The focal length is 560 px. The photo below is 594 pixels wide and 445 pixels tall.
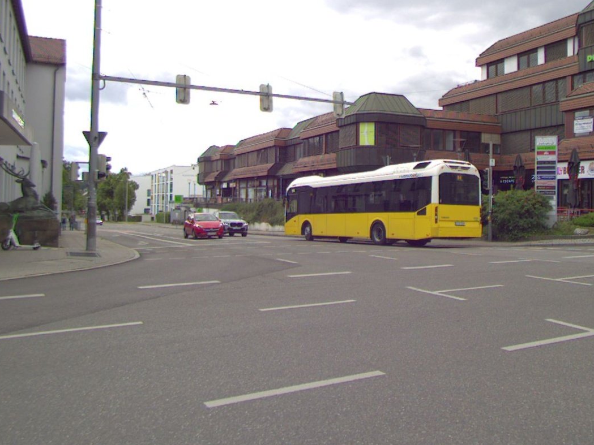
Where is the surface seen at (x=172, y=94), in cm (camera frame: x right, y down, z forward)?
(-448, -443, 1983)

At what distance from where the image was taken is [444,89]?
5489cm

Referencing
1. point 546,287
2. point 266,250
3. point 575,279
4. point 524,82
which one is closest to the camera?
point 546,287

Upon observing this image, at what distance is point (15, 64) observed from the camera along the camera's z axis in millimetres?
30892

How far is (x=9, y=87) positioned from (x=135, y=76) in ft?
42.9

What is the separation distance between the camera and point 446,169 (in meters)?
21.0

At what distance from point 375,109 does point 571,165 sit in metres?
16.6

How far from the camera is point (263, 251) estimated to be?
17.3 meters

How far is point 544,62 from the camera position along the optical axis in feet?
142

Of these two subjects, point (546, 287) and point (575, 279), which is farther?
point (575, 279)

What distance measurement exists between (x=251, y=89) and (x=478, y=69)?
3857cm

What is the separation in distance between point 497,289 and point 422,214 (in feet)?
41.2

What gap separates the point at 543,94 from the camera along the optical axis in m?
44.8

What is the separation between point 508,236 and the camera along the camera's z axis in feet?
79.3

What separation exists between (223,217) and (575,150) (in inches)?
883

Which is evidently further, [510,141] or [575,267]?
[510,141]

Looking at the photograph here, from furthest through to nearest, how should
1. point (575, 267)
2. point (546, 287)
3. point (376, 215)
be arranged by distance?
point (376, 215)
point (575, 267)
point (546, 287)

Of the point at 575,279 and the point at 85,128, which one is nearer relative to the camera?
the point at 575,279

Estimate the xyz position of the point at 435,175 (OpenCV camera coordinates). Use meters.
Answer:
(5.16, -1.73, 20.67)

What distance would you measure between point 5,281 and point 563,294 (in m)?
9.58

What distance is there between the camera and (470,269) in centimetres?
1145

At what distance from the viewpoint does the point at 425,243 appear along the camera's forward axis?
2095 cm

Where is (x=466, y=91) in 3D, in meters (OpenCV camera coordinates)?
(15.83, -11.81, 51.11)
